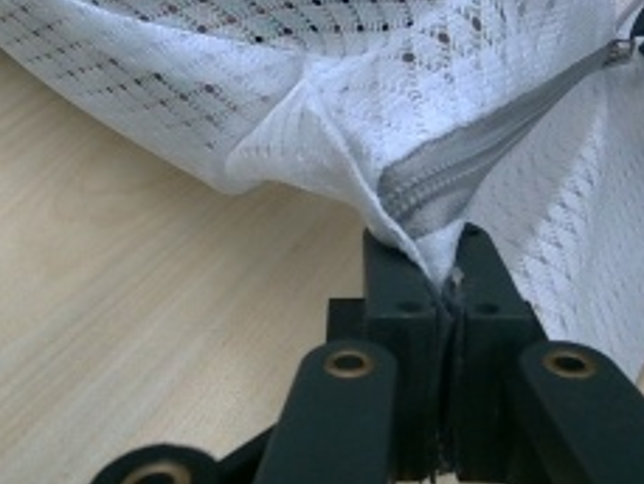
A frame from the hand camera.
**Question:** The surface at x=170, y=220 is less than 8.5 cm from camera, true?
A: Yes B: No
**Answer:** B

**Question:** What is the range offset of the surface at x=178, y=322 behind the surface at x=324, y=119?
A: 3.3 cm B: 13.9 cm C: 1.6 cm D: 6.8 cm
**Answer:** D

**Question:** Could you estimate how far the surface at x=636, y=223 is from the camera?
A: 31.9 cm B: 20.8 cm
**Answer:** B

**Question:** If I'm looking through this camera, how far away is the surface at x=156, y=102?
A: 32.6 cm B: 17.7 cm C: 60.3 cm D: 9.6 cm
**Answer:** B

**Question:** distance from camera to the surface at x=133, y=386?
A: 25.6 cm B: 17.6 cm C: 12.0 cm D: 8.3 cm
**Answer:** B

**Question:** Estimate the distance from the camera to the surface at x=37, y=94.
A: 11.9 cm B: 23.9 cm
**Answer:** B

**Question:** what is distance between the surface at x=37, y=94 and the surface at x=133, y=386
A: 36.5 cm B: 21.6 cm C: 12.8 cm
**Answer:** C

